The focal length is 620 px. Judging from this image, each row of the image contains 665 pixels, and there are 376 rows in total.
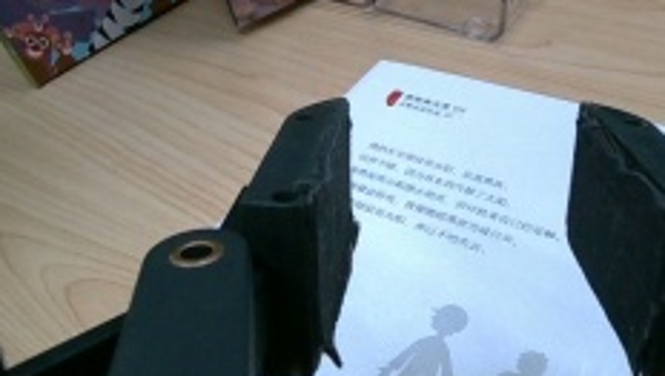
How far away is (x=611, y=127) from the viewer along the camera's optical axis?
0.091m

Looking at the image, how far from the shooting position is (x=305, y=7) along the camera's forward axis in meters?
0.362

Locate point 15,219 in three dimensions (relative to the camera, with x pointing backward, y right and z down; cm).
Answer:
(-26.5, -12.4, 1.2)

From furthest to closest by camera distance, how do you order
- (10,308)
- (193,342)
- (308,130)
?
(10,308) > (308,130) > (193,342)

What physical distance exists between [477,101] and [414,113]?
23 mm

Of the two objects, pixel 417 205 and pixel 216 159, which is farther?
pixel 216 159

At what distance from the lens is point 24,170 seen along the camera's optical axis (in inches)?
11.31

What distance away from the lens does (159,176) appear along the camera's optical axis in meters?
0.272

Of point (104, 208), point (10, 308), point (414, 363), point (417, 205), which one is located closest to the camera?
point (414, 363)

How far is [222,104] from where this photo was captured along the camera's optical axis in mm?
304

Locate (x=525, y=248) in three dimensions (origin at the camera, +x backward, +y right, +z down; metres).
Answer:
(-0.168, 0.053, 0.017)

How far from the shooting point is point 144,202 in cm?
26.2

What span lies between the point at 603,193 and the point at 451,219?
0.090 meters

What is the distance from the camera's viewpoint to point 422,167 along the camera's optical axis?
0.644 feet

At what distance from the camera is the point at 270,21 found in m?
0.356

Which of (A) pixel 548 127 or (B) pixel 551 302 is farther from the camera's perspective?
(A) pixel 548 127

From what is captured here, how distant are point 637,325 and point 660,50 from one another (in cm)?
25.9

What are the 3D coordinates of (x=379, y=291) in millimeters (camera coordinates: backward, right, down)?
(-166, 13, 27)

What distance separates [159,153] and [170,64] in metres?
0.071

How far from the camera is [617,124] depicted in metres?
0.092

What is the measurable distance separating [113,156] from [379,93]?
0.128m

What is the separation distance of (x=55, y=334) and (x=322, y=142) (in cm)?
16.5

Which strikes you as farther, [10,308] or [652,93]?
[652,93]
